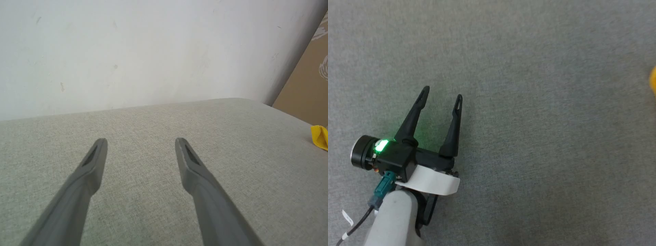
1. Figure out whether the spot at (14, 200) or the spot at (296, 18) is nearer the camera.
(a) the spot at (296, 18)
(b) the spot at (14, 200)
(b) the spot at (14, 200)
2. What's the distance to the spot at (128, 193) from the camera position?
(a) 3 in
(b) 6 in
(b) 6 in
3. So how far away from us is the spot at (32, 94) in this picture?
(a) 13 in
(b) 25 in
(a) 13 in
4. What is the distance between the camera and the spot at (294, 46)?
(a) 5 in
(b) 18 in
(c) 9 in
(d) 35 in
(d) 35 in
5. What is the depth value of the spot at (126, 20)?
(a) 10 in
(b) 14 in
(b) 14 in
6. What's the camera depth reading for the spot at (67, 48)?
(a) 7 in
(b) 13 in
(b) 13 in
